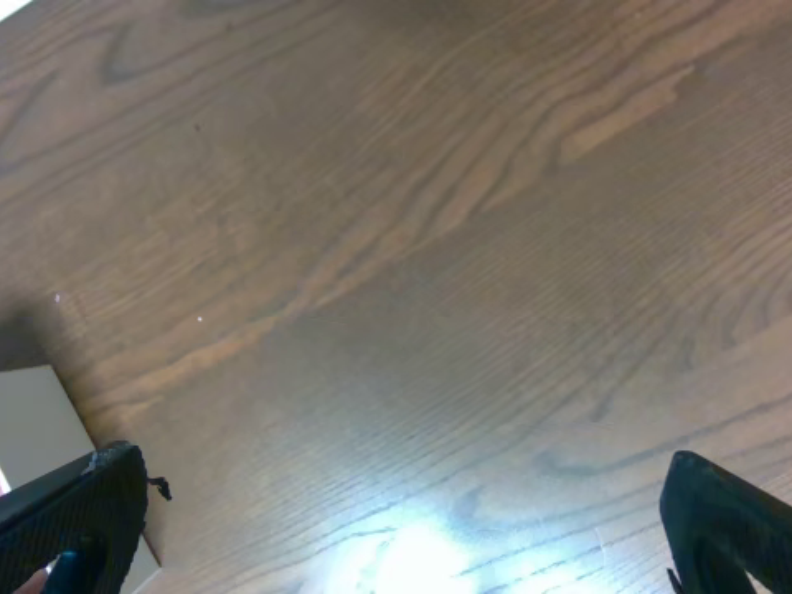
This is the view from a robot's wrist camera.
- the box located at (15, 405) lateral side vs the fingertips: left
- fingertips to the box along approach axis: 0.241 m
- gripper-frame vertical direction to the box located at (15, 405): down
